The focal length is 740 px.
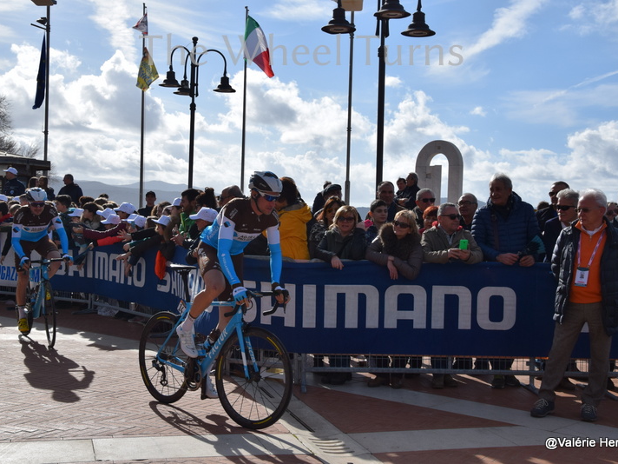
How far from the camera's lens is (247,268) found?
8.19 metres

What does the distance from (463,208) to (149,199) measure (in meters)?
9.60

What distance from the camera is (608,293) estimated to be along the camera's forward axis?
22.1 ft

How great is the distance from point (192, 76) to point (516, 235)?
16.6 metres

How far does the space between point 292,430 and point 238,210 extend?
193cm

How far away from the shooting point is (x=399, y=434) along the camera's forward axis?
6.16m

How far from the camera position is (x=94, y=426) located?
6117 millimetres

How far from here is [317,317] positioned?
7938 mm

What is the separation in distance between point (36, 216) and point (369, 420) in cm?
635

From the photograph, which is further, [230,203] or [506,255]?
[506,255]

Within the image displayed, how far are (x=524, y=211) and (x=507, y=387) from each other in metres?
1.95

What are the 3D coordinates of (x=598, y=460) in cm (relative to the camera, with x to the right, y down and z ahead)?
(220, 174, 563)

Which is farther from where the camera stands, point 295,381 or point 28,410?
point 295,381

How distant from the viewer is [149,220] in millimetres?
11807

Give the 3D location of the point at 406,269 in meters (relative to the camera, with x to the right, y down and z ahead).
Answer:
(1.02, 0.39, 7.74)

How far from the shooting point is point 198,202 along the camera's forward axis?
10.4 meters

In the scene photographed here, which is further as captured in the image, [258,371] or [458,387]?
[458,387]

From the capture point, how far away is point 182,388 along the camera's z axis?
22.4 ft

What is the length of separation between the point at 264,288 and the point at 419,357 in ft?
6.12

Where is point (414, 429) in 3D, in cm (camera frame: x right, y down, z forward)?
(90, 168, 631)

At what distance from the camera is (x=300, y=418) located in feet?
21.8
